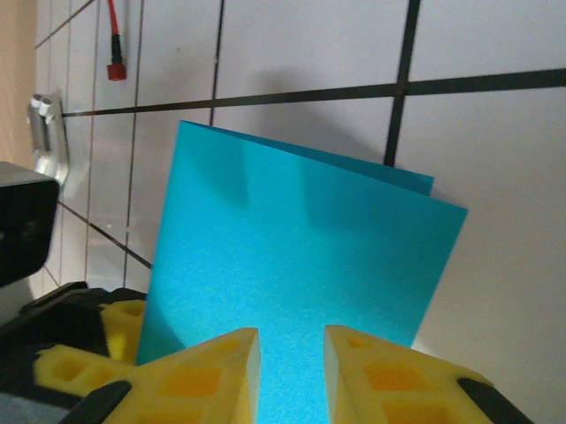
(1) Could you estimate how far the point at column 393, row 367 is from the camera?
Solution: Around 0.070 m.
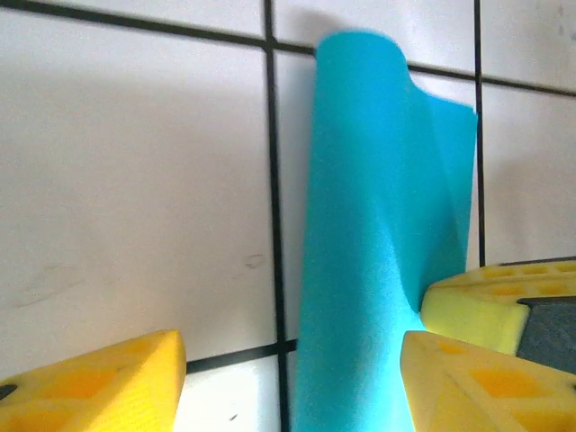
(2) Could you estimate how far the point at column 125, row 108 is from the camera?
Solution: Around 0.098 m.
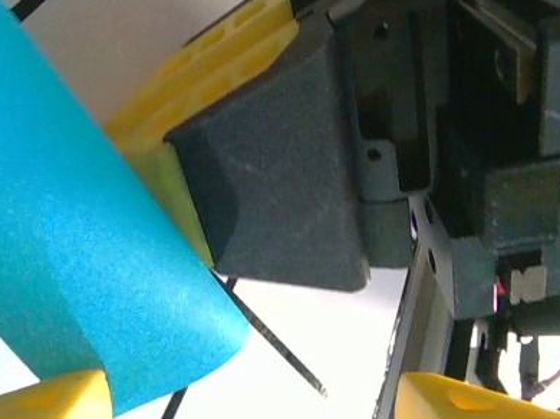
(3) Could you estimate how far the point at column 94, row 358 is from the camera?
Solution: Around 0.094 m.
